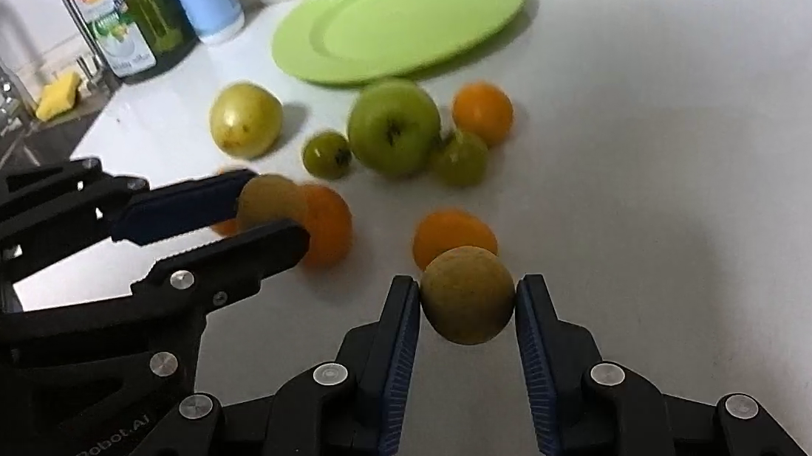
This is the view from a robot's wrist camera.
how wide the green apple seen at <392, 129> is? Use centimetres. 4.6 cm
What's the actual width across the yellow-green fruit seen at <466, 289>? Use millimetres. 25 mm
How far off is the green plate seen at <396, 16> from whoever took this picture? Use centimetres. 37.3 cm
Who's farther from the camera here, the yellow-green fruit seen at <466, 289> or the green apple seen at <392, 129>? the green apple
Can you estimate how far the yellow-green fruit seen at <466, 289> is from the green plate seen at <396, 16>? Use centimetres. 30.9 cm
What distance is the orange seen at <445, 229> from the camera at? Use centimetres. 18.4 cm
